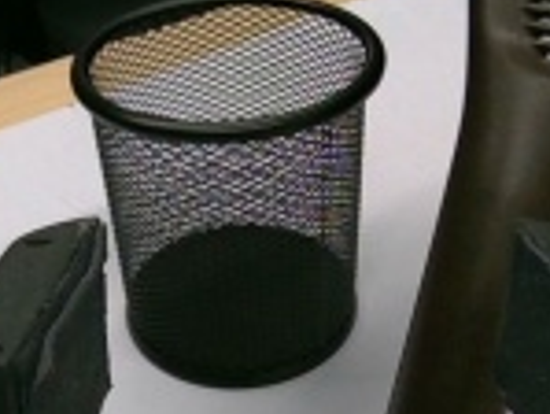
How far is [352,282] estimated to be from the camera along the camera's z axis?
26.8 centimetres

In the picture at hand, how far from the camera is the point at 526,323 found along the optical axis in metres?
0.092

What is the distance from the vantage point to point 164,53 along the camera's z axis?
10.60 inches

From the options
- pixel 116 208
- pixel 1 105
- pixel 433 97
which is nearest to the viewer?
pixel 116 208

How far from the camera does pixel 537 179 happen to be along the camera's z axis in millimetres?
124

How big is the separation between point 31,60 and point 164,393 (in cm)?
87.7

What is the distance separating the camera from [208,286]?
0.780ft

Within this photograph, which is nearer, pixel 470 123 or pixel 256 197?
pixel 470 123

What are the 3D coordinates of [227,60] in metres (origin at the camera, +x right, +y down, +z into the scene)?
(-0.017, -0.049, 0.278)

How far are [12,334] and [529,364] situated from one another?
5.7cm

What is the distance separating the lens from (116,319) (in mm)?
287

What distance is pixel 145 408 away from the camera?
253mm

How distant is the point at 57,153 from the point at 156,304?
0.510 ft

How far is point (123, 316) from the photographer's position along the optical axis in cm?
28.8

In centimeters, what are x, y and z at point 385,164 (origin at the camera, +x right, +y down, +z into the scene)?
(4.9, -1.8, 36.4)

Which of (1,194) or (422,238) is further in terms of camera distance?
(1,194)

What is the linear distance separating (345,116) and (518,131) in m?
0.096
